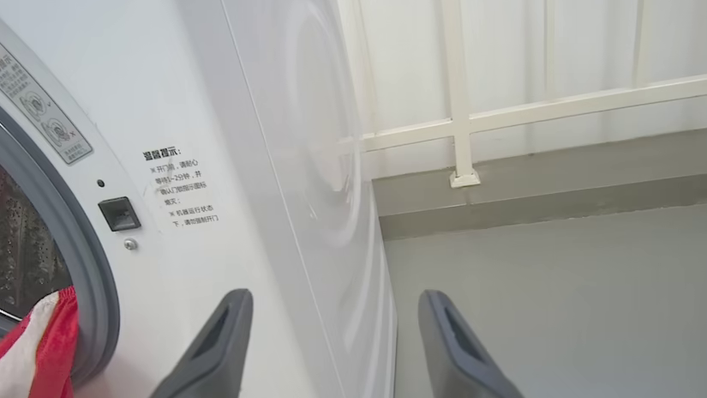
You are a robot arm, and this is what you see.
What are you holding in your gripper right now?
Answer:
Nothing, it's empty
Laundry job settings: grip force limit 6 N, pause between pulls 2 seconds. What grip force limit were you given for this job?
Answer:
6 N
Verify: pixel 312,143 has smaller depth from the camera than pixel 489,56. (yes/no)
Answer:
yes
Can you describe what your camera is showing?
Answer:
A white front-loading washing machine with red and white fabric at its door opening stands on the left, beside a grey floor and a white railing, with two open gripper fingers at the bottom.
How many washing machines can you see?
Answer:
There is one washing machine.
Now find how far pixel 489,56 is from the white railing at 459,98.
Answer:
about 11.2 cm
